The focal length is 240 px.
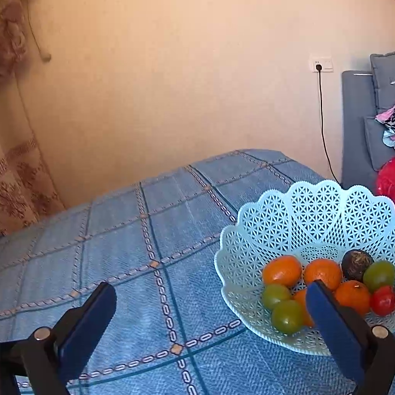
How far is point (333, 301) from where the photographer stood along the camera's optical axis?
0.260 ft

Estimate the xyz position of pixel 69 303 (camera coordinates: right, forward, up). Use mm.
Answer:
(-176, 263, -139)

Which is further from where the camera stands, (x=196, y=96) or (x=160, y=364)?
(x=196, y=96)

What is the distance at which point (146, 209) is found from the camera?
16.99 inches

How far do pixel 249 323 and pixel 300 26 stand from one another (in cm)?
140.2

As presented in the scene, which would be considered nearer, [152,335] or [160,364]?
[160,364]

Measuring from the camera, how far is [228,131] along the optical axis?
1.139 metres

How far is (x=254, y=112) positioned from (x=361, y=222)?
1.007m

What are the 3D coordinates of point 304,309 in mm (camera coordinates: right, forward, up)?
(84, 158, -88)

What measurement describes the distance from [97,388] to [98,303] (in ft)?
0.554

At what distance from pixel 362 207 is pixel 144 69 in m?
0.996

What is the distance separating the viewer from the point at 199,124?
3.580 ft

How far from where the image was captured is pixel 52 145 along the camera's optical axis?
37.20 inches

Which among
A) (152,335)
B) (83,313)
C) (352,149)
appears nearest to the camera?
(83,313)

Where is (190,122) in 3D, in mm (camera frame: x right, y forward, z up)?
(-34, 1078, 353)

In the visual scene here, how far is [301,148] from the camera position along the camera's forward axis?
50.34 inches

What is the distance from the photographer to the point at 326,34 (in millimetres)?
985

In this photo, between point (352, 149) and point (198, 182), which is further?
point (352, 149)

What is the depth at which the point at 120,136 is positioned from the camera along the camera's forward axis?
102.4 centimetres

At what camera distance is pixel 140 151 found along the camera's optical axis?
1.078m

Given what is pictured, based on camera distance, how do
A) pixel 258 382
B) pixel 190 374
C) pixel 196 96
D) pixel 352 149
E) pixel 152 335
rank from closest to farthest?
pixel 258 382, pixel 190 374, pixel 152 335, pixel 196 96, pixel 352 149

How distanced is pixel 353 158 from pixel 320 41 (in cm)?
76.6

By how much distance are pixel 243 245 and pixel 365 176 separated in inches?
55.03
